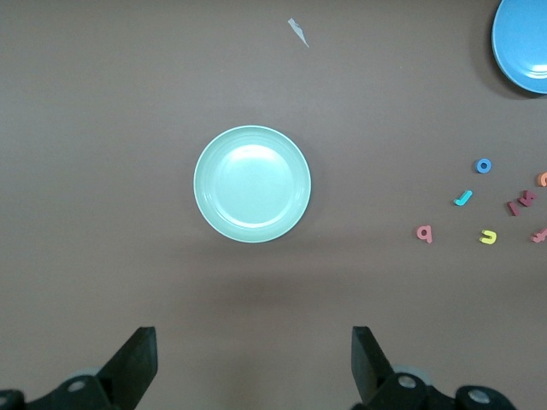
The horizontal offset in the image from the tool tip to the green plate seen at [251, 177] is 3 cm left.
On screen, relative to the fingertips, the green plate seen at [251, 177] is higher.
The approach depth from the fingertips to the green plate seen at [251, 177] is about 42 cm.
